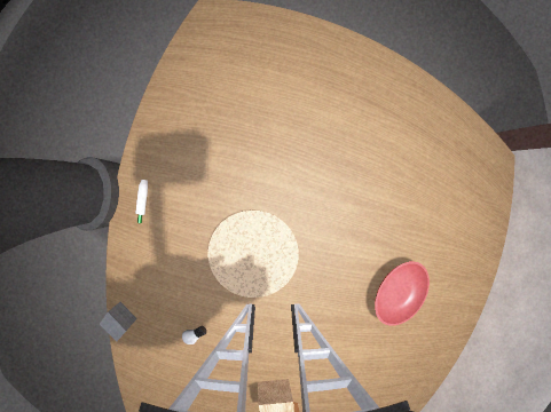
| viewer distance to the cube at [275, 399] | 224 mm |
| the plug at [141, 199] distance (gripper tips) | 181 mm |
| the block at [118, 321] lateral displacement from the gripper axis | 193 mm left |
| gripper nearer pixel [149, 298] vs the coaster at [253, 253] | The coaster at [253, 253] |
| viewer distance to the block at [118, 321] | 198 mm |
